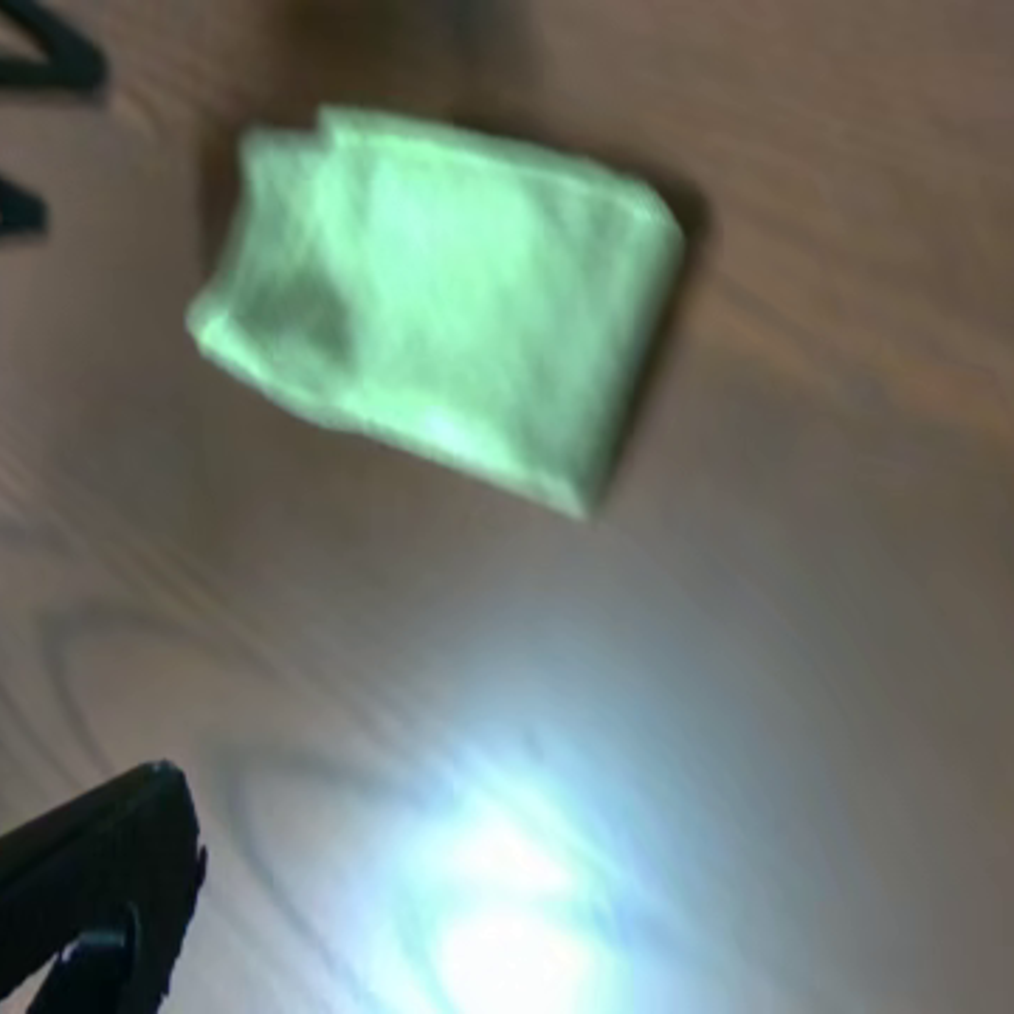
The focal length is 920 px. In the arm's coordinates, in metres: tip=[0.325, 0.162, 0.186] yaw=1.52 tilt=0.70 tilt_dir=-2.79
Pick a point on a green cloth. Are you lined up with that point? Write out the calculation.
Green cloth: pixel (429, 299)
Spot straight below the gripper: (832, 745)
Offset right in the image ≈ -0.123 m
Offset up in the image ≈ 0.144 m
Image right, in the arm's axes = (cos(yaw), sin(yaw)) = (cos(1.52), sin(1.52)) = (0.051, 0.999)
Image up, in the arm's axes = (-sin(yaw), cos(yaw)) = (-0.999, 0.051)
Move = offset right × image right + offset up × image up = -0.123 × (0.051, 0.999) + 0.144 × (-0.999, 0.051) = (-0.150, -0.116) m
Target = tip + move = (0.325, 0.162) + (-0.150, -0.116) = (0.175, 0.046) m
Distance to move = √((-0.150)² + (-0.116)²) = 0.190 m
Lined up (within 0.02 m)? 0.190 ≥ 0.02, so no
